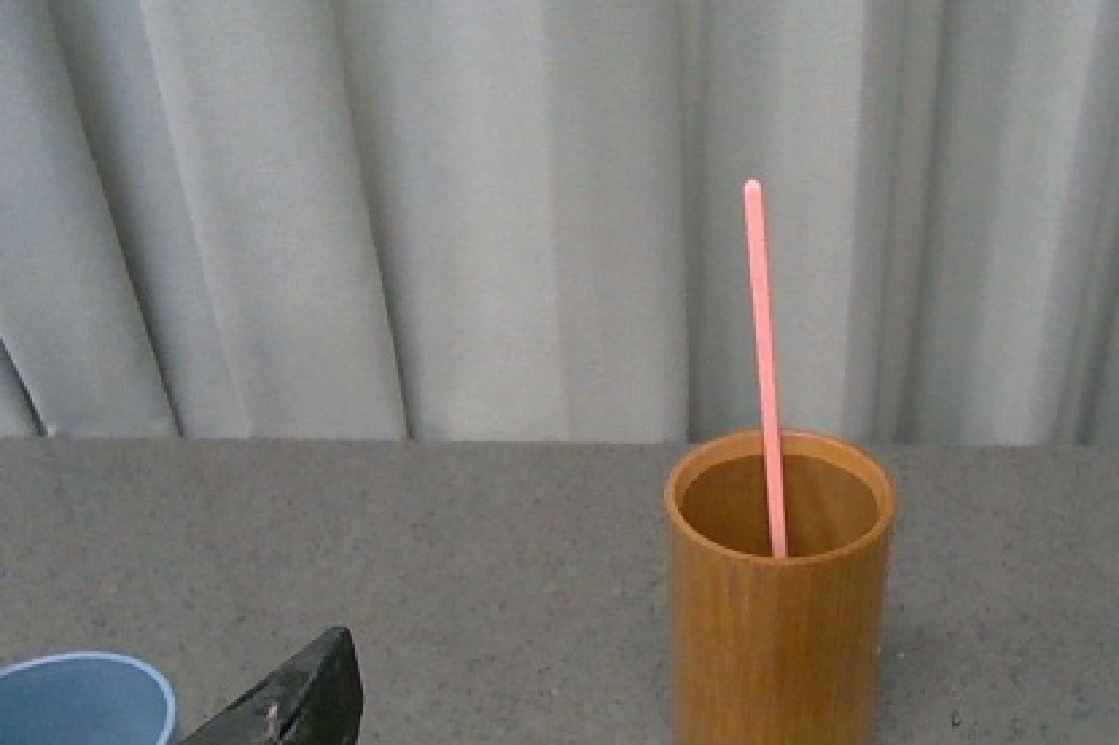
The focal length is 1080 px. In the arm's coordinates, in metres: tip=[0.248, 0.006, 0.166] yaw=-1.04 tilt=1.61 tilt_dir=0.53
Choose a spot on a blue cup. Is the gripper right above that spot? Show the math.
Blue cup: at (76, 724)
Where the gripper would land: below the image
Offset right in the image: about -0.216 m
Offset up in the image: about 0.183 m
Image right, in the arm's axes = (cos(yaw), sin(yaw)) = (cos(-1.04), sin(-1.04)) = (0.506, -0.862)
Image up, in the arm's axes = (-sin(yaw), cos(yaw)) = (0.862, 0.506)
Move = offset right * image right + offset up * image up = -0.216 * (0.506, -0.862) + 0.183 * (0.862, 0.506) = (0.048, 0.279) m
New position = tip + move = (0.248, 0.006) + (0.048, 0.279) = (0.296, 0.285) m
Distance to move = sqrt(0.048^2 + 0.279^2) = 0.283 m
Lined up (within 0.02 m)? 0.283 >= 0.02, so no
